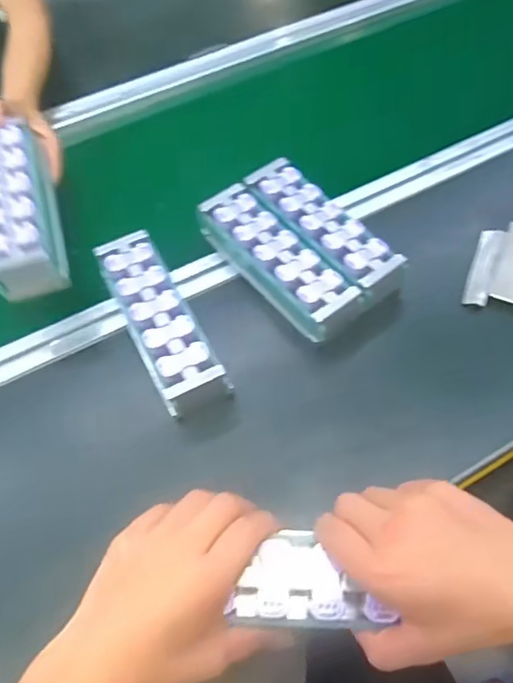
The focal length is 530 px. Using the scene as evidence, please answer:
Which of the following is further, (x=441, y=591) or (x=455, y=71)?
(x=455, y=71)

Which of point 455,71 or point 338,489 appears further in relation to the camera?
point 455,71

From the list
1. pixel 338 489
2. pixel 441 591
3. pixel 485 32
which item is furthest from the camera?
pixel 485 32

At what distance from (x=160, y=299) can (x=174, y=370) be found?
0.250 ft

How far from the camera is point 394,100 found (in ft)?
3.676

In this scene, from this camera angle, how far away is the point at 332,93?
1.126 meters

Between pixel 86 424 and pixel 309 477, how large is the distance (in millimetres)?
483

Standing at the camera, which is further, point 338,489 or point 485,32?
point 485,32

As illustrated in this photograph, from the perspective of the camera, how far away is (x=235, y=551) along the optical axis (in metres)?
0.292

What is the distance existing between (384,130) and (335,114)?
0.109 m

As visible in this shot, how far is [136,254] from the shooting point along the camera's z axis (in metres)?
0.538

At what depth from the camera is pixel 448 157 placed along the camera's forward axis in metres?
0.648

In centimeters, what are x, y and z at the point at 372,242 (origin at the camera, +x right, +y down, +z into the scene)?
(11.4, -9.5, 52.3)

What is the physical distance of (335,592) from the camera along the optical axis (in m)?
0.302

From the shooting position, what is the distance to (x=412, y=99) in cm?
110.7

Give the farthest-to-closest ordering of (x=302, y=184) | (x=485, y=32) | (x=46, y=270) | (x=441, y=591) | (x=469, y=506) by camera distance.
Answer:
(x=485, y=32)
(x=302, y=184)
(x=46, y=270)
(x=469, y=506)
(x=441, y=591)

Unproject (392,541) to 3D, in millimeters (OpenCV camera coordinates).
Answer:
(74, 109, 275)

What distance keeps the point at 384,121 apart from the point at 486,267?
72.4cm

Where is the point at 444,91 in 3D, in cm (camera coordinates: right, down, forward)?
(37.5, -49.3, 107.1)

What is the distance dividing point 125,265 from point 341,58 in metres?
0.785

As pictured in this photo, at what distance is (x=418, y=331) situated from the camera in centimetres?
52.5

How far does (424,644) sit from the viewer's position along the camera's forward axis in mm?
264

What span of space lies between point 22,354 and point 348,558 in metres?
0.415
